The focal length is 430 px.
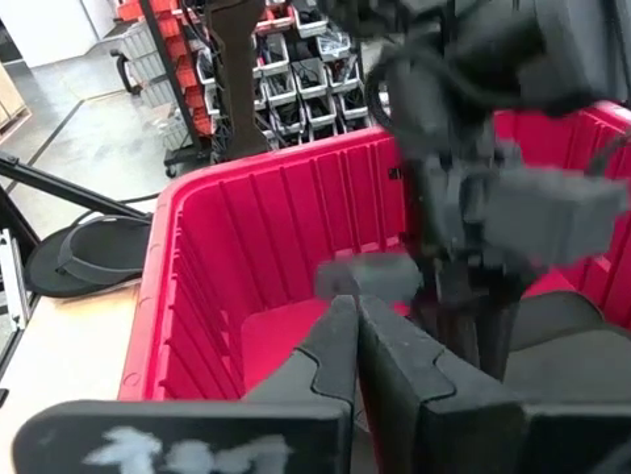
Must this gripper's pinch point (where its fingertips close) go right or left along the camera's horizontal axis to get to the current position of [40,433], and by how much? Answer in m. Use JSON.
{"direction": "left", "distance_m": 0.032}

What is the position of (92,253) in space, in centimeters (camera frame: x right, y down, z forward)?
(-32.0, 2.4, 60.4)

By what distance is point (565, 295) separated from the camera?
1.452 feet

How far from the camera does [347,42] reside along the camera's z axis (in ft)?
6.960

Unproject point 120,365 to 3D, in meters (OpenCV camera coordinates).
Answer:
(-0.242, 0.159, 0.520)

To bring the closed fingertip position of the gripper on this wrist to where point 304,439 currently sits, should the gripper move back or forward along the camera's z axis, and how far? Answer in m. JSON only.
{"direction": "back", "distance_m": 0.074}

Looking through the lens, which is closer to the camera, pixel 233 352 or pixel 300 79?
pixel 233 352

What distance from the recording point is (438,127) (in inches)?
8.80

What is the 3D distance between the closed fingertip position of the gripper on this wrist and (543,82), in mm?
130

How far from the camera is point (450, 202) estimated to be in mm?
225

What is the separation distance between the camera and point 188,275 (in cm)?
36.2

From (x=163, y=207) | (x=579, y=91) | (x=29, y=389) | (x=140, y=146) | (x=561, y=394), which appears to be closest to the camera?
(x=579, y=91)

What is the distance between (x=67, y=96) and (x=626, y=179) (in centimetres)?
535.2

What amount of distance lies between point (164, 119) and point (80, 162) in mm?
838

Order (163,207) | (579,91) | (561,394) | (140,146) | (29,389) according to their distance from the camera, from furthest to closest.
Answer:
1. (140,146)
2. (29,389)
3. (163,207)
4. (561,394)
5. (579,91)

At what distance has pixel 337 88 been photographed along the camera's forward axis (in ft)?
7.316

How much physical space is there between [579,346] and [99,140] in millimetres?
3838

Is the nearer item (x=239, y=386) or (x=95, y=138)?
(x=239, y=386)

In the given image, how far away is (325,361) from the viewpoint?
0.223 feet

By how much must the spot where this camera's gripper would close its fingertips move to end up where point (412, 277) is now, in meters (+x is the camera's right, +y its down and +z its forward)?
(0.037, 0.000, 0.098)

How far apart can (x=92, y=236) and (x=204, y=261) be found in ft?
0.962

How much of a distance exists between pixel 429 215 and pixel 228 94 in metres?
0.371

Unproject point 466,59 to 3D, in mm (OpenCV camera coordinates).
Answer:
(69, -81, 194)

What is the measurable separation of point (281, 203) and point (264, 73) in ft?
6.136

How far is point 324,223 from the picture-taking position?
0.482 m

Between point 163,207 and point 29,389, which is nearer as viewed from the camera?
point 163,207

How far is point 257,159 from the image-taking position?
43.6 centimetres
